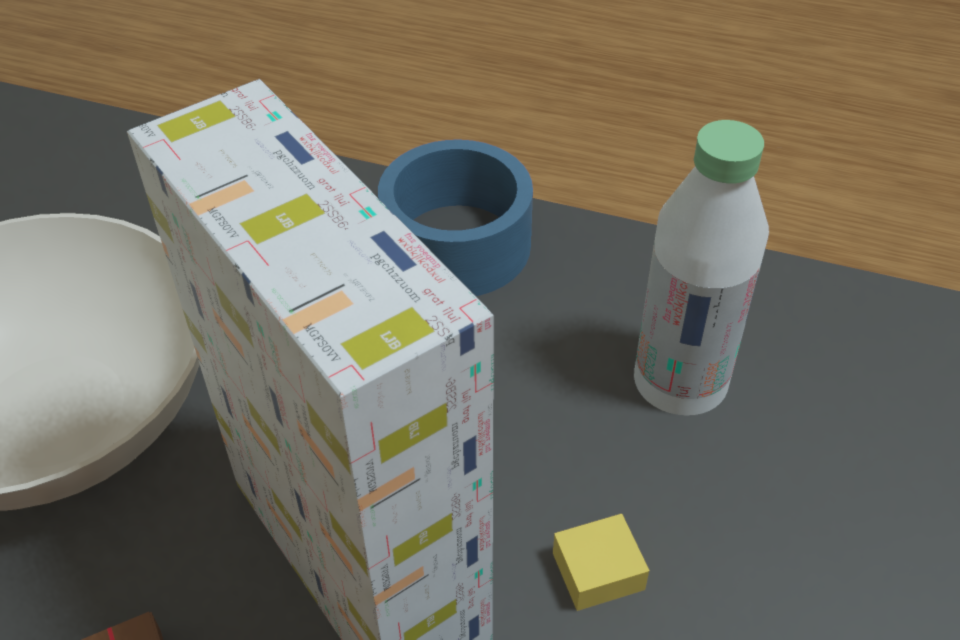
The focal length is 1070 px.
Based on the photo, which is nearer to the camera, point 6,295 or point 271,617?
point 271,617

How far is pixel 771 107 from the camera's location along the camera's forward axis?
6.012 ft

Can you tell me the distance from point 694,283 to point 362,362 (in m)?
0.25

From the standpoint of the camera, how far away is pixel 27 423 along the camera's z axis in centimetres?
59.3

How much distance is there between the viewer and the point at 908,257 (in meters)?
1.59

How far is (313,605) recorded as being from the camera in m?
0.52

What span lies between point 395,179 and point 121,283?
17.4 centimetres

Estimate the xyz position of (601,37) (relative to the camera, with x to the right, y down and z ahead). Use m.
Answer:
(0.224, -0.521, 1.979)

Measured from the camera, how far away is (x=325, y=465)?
36.9 centimetres

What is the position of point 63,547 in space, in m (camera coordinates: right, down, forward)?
(-0.212, 0.116, 0.545)

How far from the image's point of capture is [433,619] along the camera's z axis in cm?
44.5

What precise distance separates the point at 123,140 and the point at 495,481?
0.39 metres

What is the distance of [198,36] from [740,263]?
168.8cm

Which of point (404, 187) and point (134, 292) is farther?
point (404, 187)

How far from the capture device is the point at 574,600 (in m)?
0.52

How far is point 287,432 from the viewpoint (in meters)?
0.40

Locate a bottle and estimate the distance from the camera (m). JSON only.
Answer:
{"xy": [703, 274], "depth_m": 0.517}

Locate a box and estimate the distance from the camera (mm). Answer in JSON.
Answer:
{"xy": [332, 367], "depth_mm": 318}

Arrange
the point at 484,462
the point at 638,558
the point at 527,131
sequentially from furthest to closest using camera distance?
the point at 527,131
the point at 638,558
the point at 484,462
